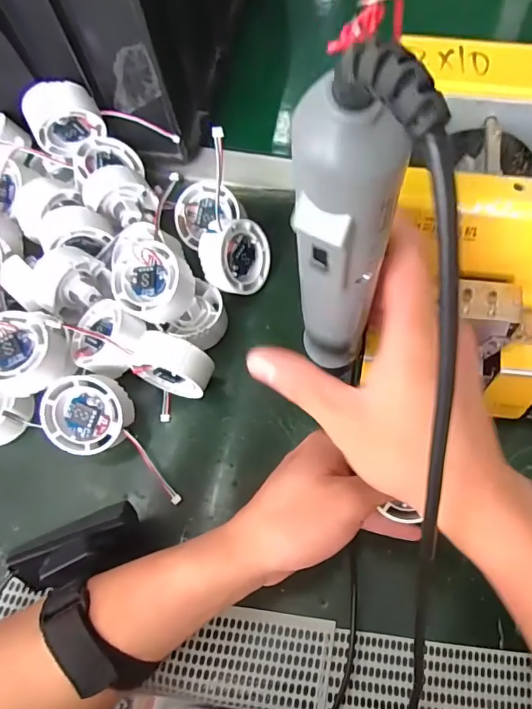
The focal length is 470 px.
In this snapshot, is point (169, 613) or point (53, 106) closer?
point (169, 613)

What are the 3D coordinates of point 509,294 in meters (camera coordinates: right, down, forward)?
(0.142, -0.032, 0.261)

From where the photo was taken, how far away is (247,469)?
1.095 ft

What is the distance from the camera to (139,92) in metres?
0.437

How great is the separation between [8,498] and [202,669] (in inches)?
7.58

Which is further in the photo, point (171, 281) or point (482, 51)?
point (171, 281)

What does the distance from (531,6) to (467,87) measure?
32.70 inches

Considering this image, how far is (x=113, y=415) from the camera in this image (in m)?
0.338

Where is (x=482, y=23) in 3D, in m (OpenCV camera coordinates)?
(0.402, -0.581, 0.914)

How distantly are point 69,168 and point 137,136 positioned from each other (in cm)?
6.6

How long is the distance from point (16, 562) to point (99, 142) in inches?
13.58

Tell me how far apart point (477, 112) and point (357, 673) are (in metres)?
0.347

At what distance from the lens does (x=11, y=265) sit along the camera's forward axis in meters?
0.383

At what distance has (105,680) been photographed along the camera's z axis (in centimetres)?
22.7

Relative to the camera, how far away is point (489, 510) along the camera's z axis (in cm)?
18.3

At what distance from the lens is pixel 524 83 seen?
0.277 m

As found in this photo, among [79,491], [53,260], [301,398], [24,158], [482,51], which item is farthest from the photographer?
[24,158]

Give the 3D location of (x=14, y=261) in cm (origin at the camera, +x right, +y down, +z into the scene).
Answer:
(-17.7, -5.9, 38.6)

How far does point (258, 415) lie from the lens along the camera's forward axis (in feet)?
1.144

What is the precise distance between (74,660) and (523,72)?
15.75 inches

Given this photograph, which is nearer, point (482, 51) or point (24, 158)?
point (482, 51)

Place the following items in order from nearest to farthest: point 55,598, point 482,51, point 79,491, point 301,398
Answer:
point 301,398, point 55,598, point 482,51, point 79,491

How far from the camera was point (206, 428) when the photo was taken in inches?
13.79
